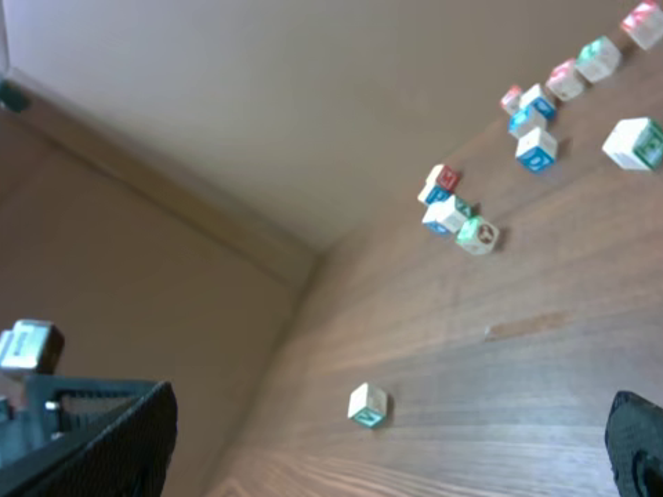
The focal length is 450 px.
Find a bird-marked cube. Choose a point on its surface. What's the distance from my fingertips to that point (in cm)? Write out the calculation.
Where the fingertips would meet: pixel (391, 411), depth ≈ 9.5 cm
Bird-marked cube: pixel (477, 235), depth ≈ 48.3 cm
Forward = object depth - fingertip depth = 48.3 - 9.5 = 38.8 cm
Right of the fingertips ≈ 9.2 cm
Down from the fingertips ≈ -4.7 cm
Distance = √(forward² + right² + down²) = √(38.8² + 9.2² + (-4.7)²) = 40.2 cm
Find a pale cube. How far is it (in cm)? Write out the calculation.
Location: (600, 57)
Opposite edges: (585, 47), (611, 73)
Size in the image = √((611 - 585)² + (73 - 47)²) = 37 px
Physical size ≈ 4.1 cm
Depth = focal length · physical size / size in the image = 450 · 4.1 / 37 = 49.9 cm
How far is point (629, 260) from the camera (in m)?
0.329
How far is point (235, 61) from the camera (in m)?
0.752
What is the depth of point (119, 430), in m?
0.076
